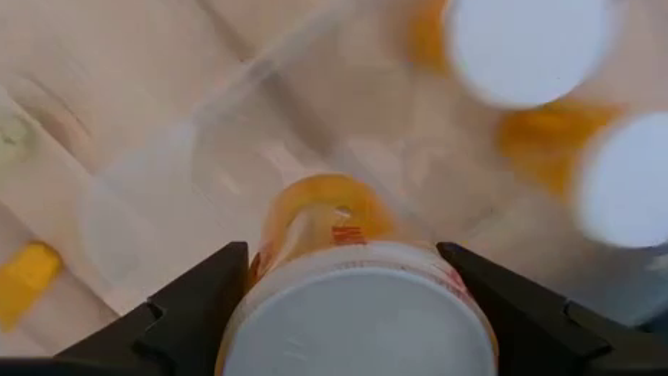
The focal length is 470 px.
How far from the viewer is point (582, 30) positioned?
13.5 cm

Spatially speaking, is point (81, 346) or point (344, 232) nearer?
point (81, 346)

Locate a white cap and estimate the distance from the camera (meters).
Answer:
(349, 349), 0.073 meters

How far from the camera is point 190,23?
190 mm

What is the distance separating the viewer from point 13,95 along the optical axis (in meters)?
0.192

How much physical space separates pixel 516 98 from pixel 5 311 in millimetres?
202

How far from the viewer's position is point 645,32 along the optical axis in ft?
0.683

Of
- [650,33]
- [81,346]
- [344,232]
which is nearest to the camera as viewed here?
[81,346]

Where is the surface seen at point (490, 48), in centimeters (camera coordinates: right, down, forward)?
(4.4, -4.0, 13.4)

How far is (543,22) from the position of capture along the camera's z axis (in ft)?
0.438

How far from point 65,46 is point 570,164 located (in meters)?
0.200

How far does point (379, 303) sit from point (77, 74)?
0.592 feet

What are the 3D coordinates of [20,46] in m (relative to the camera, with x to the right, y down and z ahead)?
(-0.132, -0.059, 0.186)

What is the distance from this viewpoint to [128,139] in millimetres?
202

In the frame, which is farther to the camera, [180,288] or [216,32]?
[216,32]

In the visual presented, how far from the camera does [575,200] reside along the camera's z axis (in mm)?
155

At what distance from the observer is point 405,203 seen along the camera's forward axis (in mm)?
223

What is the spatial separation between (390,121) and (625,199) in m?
0.094
